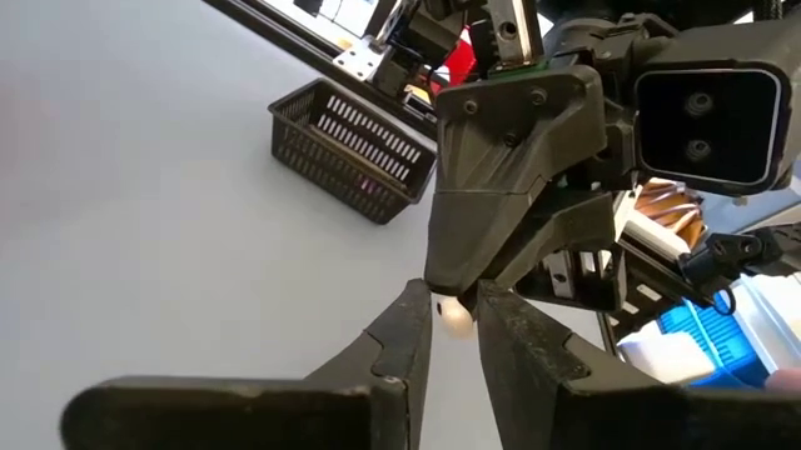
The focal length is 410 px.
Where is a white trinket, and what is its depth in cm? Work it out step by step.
Pixel: (453, 316)
Opposite edges: (445, 296), (467, 337)
Span in pixels = √((467 - 445)² + (337 - 296)²) = 47 px
True span ≈ 1.3 cm
Distance = focal length · true span / span in pixels = 410 · 1.3 / 47 = 11.3 cm
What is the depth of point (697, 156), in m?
0.150
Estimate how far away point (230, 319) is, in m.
0.259
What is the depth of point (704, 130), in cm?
14.5
